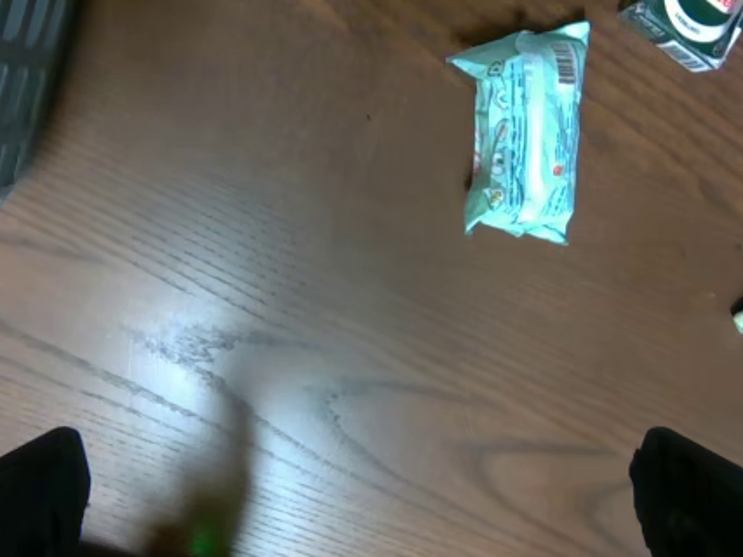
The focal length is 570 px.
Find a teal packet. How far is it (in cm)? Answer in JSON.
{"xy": [522, 68], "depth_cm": 30.1}
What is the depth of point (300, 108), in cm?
33.0
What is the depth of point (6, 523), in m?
0.078
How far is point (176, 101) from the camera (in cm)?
32.4
